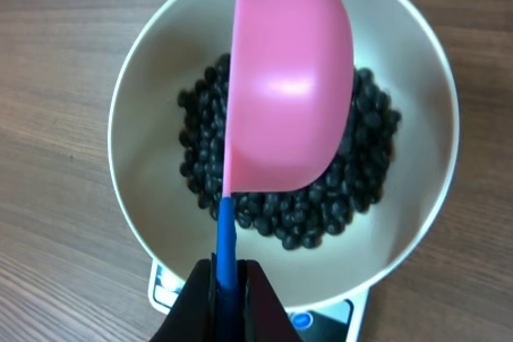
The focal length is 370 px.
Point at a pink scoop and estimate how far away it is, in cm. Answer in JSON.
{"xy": [292, 51], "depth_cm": 9.5}
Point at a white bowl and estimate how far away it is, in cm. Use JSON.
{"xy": [322, 274], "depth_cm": 17.6}
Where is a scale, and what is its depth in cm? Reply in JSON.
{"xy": [327, 326], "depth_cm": 22.9}
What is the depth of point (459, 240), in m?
0.223
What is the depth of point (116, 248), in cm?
31.8
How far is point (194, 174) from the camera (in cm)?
23.7
